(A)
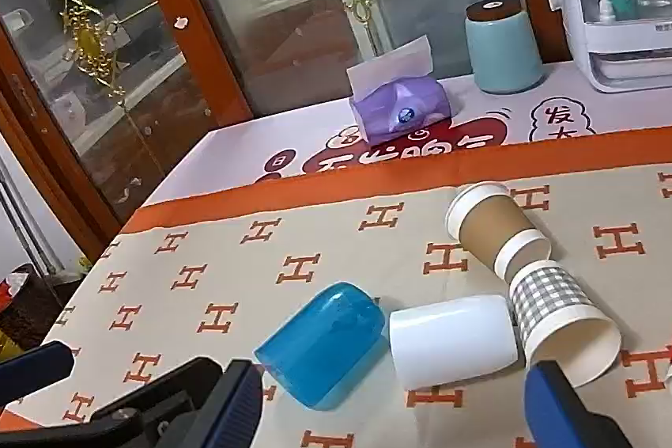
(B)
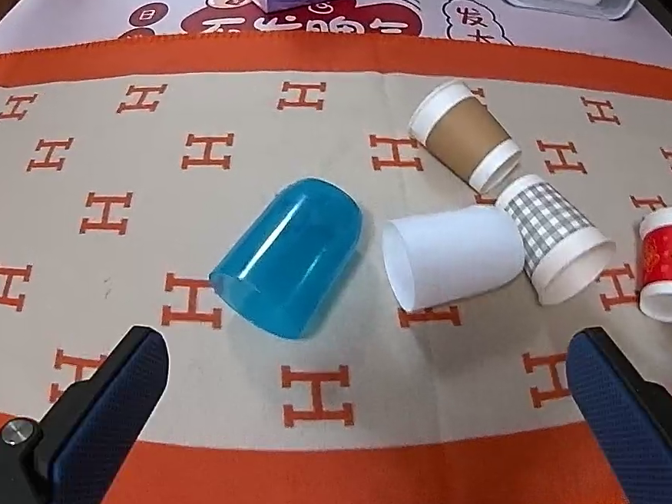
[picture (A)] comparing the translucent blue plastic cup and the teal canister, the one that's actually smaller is the translucent blue plastic cup.
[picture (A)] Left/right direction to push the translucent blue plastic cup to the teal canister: right.
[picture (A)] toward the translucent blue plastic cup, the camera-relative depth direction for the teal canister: closer
